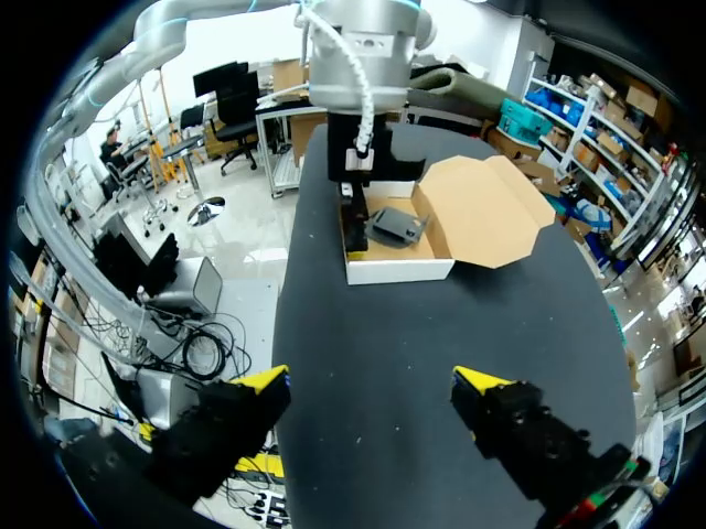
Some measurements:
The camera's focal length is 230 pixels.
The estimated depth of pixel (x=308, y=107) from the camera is 105 centimetres.
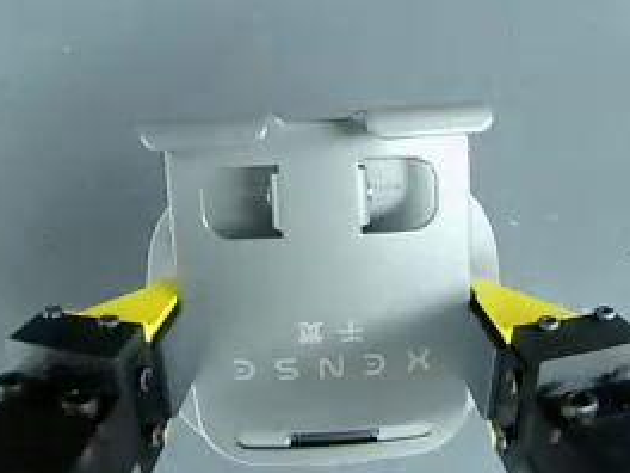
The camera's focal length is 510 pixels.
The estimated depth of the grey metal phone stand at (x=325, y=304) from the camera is 10 centimetres.
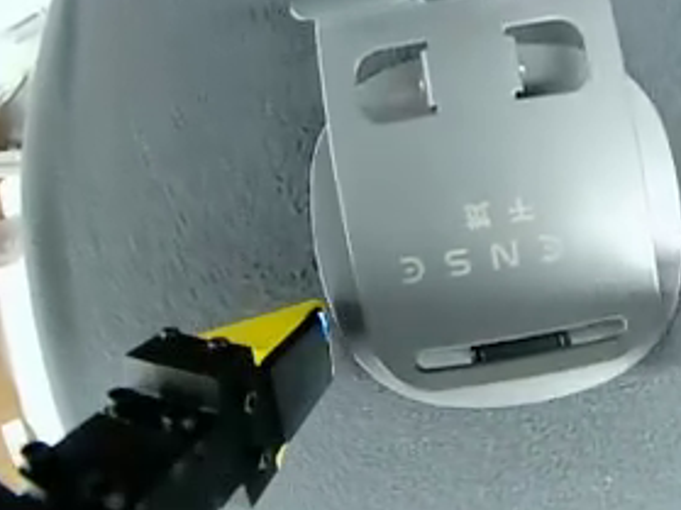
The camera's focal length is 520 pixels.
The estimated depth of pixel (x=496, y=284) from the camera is 9 centimetres.
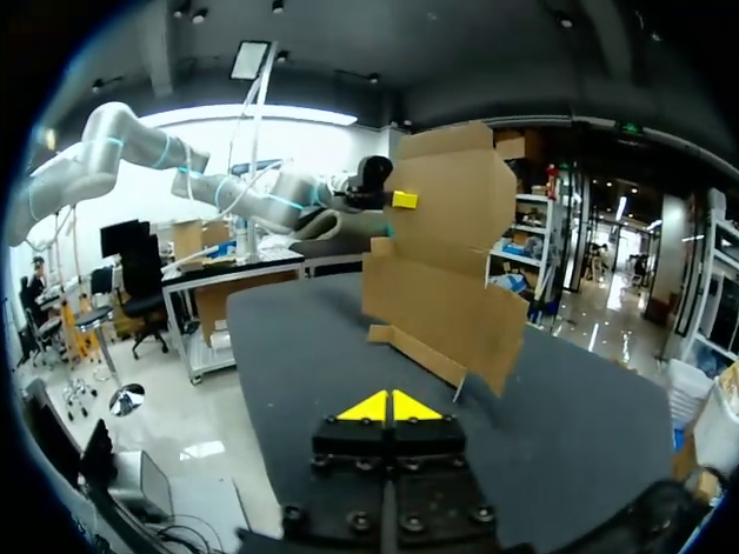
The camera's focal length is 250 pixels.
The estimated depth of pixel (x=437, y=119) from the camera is 313 centimetres.
